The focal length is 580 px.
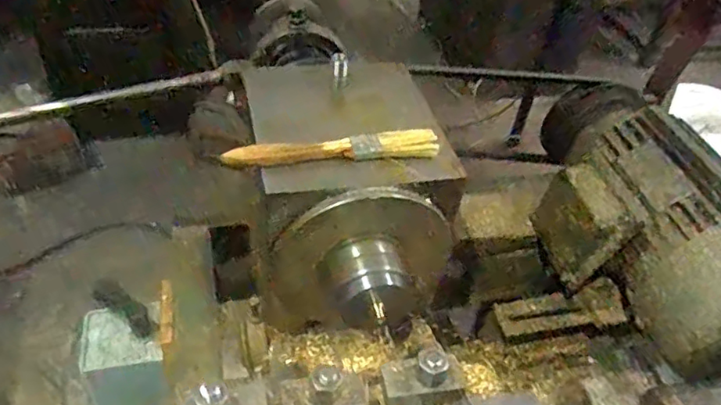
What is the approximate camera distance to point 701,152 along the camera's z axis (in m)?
0.600

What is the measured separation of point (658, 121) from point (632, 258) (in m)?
0.166

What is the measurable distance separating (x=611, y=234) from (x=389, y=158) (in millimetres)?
251

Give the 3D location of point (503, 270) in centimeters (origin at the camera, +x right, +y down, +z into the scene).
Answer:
(17.6, 8.4, 72.0)

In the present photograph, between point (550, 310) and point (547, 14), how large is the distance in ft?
6.173

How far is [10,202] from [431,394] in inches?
50.81

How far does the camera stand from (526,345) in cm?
69.7

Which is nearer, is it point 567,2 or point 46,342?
point 46,342

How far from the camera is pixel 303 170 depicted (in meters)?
0.434

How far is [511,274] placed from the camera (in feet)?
2.356

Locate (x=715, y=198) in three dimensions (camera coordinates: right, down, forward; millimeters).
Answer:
(336, -4, 553)

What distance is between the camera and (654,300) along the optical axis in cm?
55.2

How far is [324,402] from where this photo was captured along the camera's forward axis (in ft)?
1.191

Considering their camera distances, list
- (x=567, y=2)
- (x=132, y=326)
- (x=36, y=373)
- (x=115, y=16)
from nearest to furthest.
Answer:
(x=132, y=326) < (x=36, y=373) < (x=115, y=16) < (x=567, y=2)

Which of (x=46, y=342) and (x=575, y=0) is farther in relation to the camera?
(x=575, y=0)

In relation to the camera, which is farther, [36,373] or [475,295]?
[36,373]

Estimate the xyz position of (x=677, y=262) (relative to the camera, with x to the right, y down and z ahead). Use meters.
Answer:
(0.292, 0.055, 0.537)

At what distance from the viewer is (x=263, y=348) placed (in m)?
0.513

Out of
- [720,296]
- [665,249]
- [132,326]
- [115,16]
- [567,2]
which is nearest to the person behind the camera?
[720,296]

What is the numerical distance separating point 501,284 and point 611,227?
0.197m

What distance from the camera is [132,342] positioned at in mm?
694

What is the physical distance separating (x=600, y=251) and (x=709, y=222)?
9.8cm

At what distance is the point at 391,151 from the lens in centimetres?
44.8
